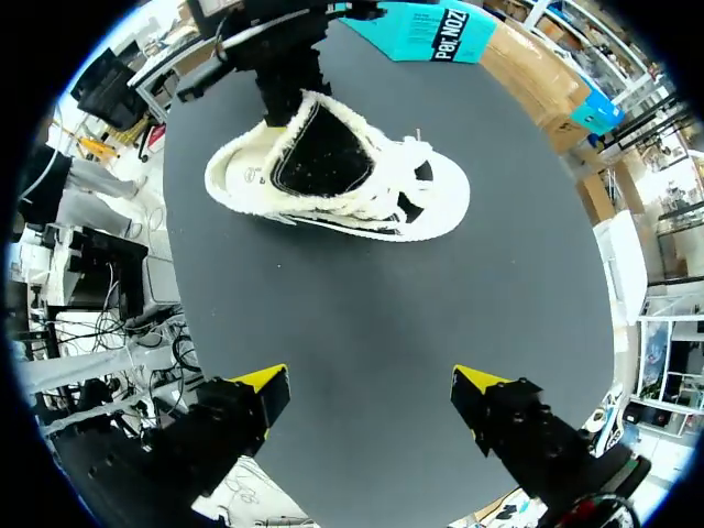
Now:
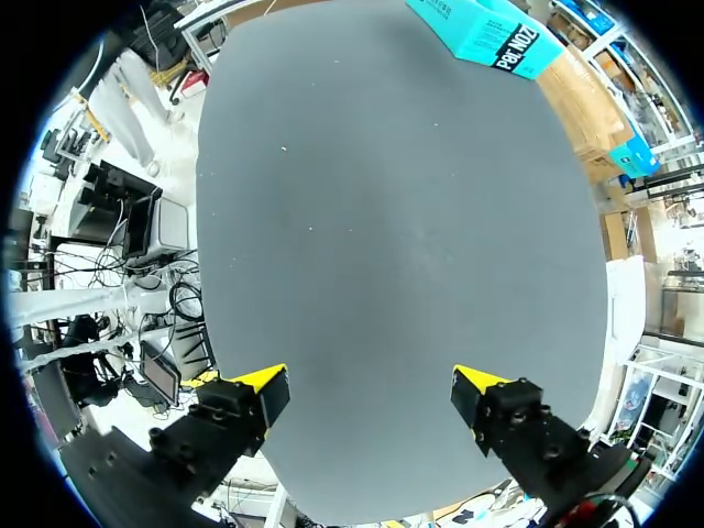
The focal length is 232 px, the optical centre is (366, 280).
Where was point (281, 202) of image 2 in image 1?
[248, 244]
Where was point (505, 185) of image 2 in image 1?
[468, 175]
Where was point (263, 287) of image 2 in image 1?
[248, 329]
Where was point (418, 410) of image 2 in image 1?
[427, 422]
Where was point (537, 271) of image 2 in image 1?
[521, 254]
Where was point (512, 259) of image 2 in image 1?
[491, 248]
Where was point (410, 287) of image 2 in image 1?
[390, 302]
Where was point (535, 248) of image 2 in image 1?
[513, 231]
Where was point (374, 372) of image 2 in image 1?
[372, 393]
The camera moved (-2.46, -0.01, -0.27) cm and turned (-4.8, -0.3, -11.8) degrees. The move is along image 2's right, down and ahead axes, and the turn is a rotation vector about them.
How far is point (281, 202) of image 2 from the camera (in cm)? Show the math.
Same point in image 1: (248, 244)
Lens distortion: too large to triangulate
Depth ~ 23.9 cm
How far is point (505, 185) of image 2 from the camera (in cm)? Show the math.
Same point in image 1: (468, 175)
Lens distortion: too large to triangulate
Depth ~ 25.9 cm
